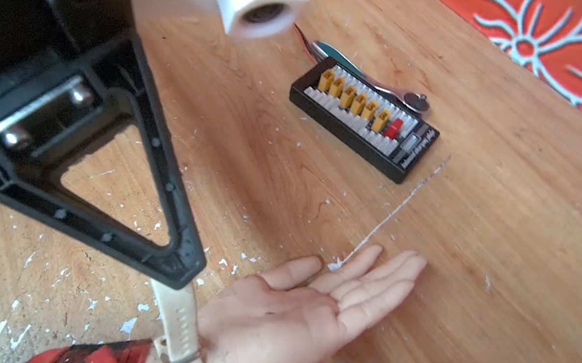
the surface at <296, 347> camera depth (cm) = 18
closer one (the surface at <281, 284>, the black connector board near <365, 126>) = surface at <281, 284>
the surface at <441, 108> vs the surface at <478, 316> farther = surface at <441, 108>
lens-to-surface at <14, 327> distance (cm) = 21
